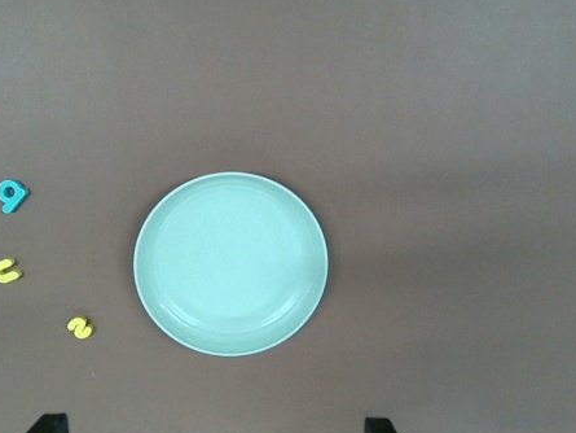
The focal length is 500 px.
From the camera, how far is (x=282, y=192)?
1.652 feet

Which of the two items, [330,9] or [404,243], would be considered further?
[404,243]

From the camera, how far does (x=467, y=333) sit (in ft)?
1.928

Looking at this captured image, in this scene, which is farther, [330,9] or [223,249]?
[223,249]

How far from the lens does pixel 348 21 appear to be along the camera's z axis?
19.37 inches

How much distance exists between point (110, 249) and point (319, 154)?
0.779ft

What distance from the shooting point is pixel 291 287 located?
1.775 ft

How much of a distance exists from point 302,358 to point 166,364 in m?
0.155

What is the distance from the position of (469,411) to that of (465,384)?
1.56 inches

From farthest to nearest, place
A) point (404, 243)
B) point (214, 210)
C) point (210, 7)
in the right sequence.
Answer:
point (404, 243)
point (214, 210)
point (210, 7)

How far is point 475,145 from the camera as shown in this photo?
1.760 feet

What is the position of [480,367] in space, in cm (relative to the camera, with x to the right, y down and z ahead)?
(22.9, 18.0, 60.1)

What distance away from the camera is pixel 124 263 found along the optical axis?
0.518 m

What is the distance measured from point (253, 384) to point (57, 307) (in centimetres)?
23.5

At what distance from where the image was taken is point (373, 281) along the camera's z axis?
55.9 cm

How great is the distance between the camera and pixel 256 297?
21.35 inches

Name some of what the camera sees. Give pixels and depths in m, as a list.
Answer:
- pale green plate (231, 263): 0.530 m

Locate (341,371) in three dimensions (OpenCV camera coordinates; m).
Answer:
(0.061, 0.181, 0.580)
